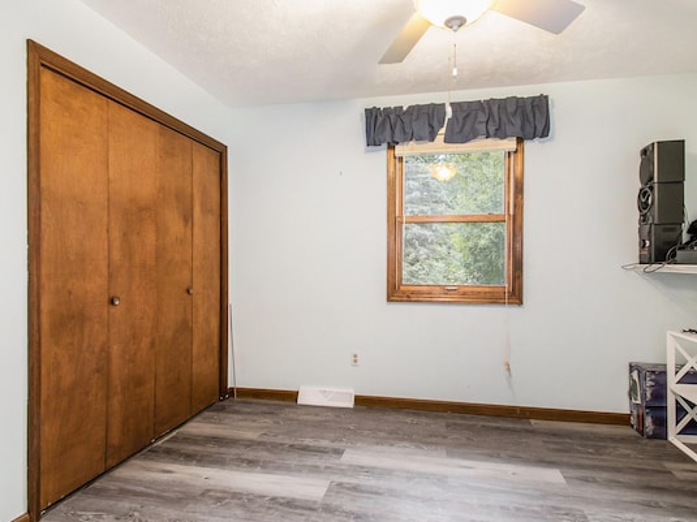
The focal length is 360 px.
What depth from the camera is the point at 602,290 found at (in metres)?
2.63

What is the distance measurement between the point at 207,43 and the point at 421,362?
2.70 meters

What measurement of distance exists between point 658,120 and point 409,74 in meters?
1.84

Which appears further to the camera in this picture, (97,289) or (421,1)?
(97,289)

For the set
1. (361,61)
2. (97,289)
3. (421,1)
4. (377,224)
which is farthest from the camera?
(377,224)

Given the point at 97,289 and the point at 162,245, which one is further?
the point at 162,245

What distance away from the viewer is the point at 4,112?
1519 millimetres

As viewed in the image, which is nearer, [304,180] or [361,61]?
[361,61]

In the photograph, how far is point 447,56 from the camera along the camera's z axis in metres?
2.29

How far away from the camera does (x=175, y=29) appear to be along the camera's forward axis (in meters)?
2.05

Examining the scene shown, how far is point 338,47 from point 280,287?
74.7 inches

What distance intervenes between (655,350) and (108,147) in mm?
3856

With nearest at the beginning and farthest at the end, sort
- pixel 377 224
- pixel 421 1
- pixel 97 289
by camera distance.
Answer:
pixel 421 1 < pixel 97 289 < pixel 377 224

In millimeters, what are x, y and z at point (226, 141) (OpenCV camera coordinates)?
(-1084, -1065, 3175)

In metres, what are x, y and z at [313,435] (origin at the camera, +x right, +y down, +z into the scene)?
(-0.24, 1.21, 2.49)

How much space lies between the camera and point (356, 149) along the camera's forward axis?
2.99 metres

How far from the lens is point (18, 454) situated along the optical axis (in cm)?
160

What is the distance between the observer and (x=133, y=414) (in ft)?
7.28

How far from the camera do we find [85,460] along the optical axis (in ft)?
6.26

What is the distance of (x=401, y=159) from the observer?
2.97 m

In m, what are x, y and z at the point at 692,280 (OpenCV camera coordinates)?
(2.45, 0.14, 2.50)

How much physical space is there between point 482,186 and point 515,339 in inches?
48.3

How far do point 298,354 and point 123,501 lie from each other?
1525mm
